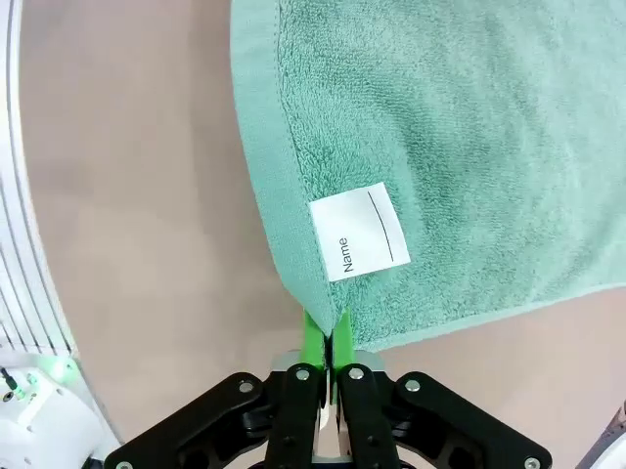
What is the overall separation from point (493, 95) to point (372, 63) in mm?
62

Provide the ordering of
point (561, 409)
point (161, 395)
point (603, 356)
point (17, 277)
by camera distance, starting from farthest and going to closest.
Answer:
point (17, 277) > point (561, 409) > point (603, 356) > point (161, 395)

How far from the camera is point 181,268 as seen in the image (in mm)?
185

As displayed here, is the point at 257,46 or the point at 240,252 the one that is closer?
the point at 257,46

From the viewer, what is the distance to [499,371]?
24.0 centimetres

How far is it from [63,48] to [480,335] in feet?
1.021

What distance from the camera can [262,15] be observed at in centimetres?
12.8

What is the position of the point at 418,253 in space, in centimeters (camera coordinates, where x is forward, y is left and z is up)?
(16.7, -5.0, -0.5)

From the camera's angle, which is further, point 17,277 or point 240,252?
point 17,277

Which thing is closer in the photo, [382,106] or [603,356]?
[382,106]

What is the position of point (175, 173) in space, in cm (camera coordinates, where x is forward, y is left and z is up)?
(16.5, 6.9, 3.4)

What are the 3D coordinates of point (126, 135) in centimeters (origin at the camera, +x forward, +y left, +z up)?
(15.4, 9.3, 5.3)

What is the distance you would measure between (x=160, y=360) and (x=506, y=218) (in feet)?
0.730

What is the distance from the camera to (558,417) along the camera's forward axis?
288 mm

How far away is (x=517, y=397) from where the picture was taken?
258mm

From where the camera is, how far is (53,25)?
0.409 feet

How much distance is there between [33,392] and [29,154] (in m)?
0.382

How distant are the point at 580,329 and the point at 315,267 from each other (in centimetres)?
25.6

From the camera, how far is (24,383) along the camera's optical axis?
13.37 inches

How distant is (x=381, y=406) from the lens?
0.321 feet

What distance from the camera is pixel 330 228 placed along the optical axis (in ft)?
0.487

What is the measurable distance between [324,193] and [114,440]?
1.706 feet

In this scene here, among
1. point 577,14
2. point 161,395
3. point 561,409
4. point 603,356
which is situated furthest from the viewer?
point 561,409
